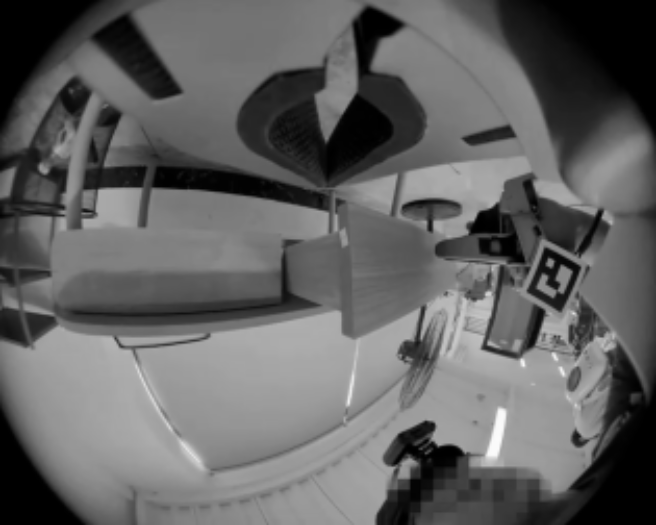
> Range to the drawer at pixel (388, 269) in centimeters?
15 cm
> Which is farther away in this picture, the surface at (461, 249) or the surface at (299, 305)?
The surface at (299, 305)
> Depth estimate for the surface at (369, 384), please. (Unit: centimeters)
171 cm
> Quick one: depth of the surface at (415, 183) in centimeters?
61 cm
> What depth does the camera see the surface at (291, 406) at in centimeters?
106 cm
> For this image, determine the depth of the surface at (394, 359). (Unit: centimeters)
201 cm
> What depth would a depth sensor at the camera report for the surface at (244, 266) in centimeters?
22 cm
